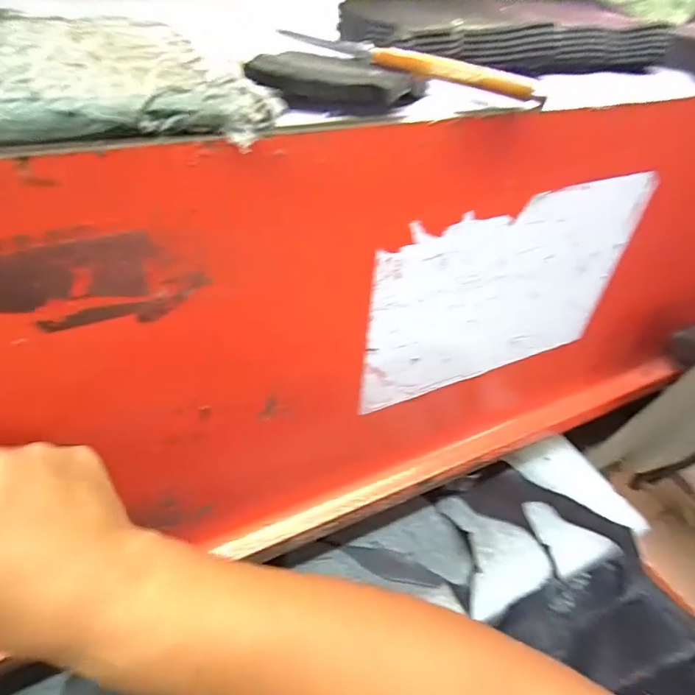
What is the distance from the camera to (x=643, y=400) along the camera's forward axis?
55.0 cm

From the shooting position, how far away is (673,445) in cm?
67.1

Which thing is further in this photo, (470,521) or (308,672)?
(470,521)

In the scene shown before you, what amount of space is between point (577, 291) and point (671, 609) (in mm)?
333

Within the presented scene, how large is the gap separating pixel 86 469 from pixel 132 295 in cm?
8.6

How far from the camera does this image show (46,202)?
194 mm

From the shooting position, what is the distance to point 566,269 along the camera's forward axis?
1.311 ft

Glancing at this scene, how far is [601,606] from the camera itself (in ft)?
1.605

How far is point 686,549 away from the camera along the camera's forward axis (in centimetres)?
165.9

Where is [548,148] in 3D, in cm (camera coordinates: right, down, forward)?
(12.7, -12.6, 30.9)

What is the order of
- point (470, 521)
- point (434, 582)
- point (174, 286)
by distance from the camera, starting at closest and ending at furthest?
point (174, 286) < point (434, 582) < point (470, 521)

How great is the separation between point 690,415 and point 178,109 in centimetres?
68.0

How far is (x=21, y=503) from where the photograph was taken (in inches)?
7.92

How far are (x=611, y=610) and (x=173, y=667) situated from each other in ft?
1.502

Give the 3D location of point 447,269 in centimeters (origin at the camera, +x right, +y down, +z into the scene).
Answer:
(6.8, -5.3, 33.1)

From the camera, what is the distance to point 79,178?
0.638ft

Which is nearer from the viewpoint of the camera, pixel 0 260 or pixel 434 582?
pixel 0 260

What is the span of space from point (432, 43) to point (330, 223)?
0.537 feet

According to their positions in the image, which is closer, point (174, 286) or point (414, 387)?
point (174, 286)

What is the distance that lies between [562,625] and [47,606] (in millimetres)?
468

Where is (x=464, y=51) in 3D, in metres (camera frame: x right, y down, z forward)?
(0.080, -0.201, 0.331)

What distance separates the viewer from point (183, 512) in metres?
0.372

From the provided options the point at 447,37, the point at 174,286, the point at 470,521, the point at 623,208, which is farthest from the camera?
the point at 470,521
